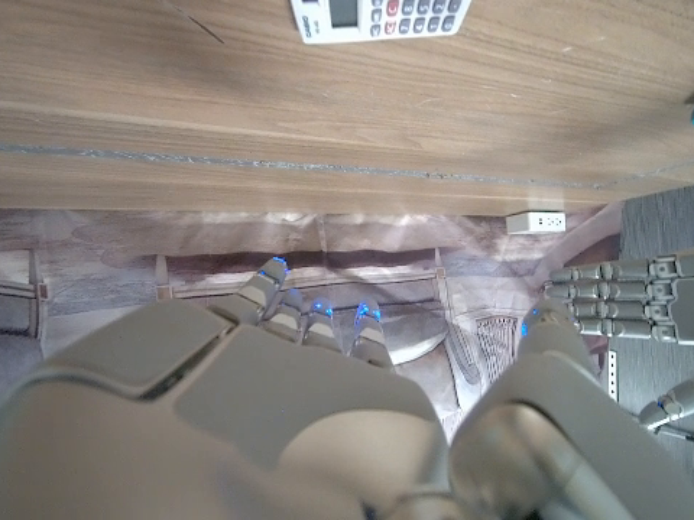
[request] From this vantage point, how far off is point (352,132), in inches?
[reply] Approx. 12.0 in
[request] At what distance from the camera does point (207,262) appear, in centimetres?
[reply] Approx. 56.3 cm
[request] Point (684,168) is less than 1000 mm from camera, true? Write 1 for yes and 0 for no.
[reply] 1
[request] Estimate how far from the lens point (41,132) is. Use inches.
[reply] Approx. 10.8 in
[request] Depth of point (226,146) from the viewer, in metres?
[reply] Approx. 0.323 m
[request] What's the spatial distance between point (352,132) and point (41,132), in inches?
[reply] Approx. 10.0 in
